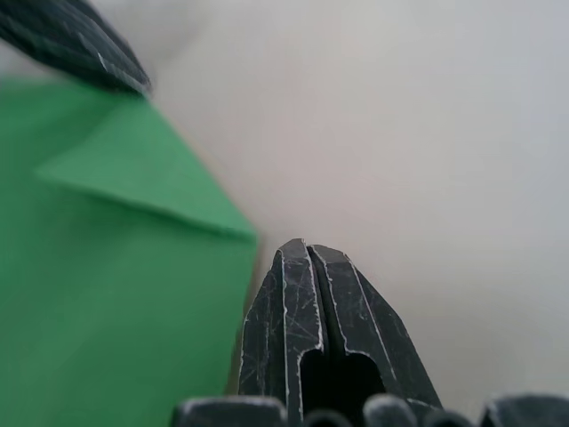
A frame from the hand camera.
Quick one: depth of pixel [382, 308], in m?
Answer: 0.066
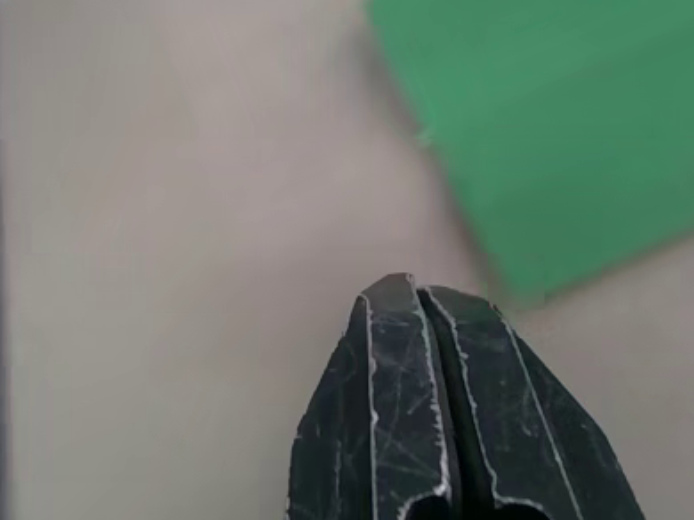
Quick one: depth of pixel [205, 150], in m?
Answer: 0.141
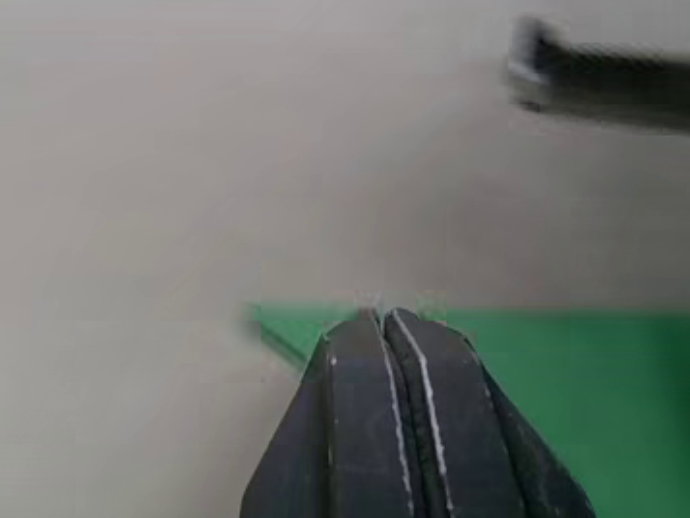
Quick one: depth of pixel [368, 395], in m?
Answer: 0.069
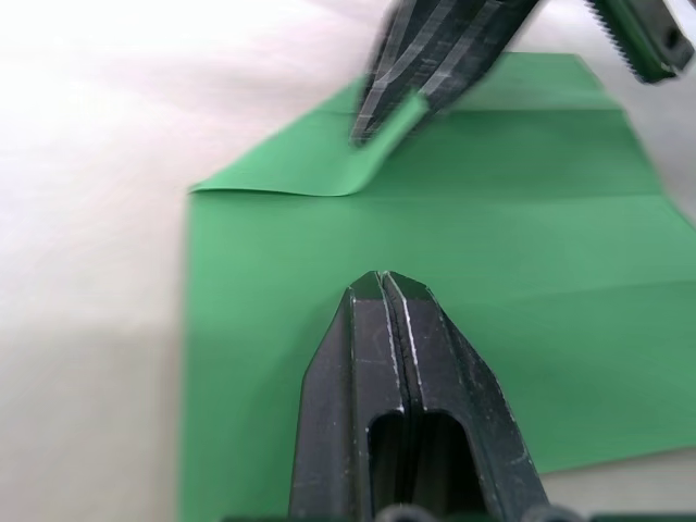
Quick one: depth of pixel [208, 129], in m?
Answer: 0.125
